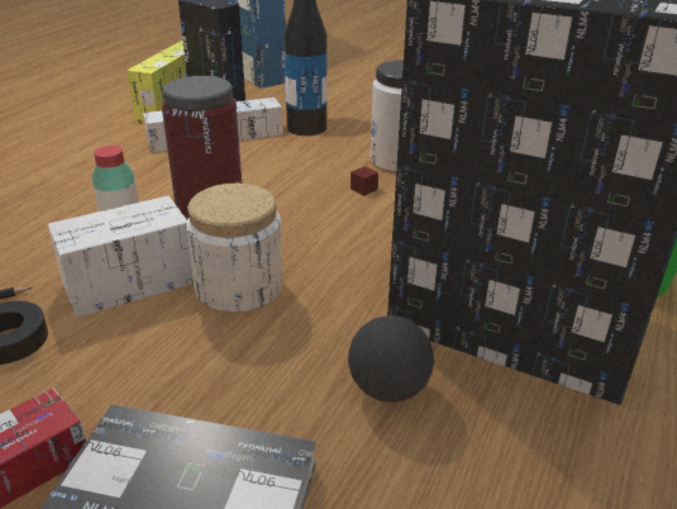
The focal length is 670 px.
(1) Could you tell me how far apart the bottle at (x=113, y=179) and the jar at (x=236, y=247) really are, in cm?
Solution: 21.0 cm
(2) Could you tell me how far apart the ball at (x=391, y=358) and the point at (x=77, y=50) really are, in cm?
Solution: 112.8 cm
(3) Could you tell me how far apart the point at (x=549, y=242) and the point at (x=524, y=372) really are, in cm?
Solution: 12.7 cm
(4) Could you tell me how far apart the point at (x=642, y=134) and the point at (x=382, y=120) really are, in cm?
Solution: 44.5 cm
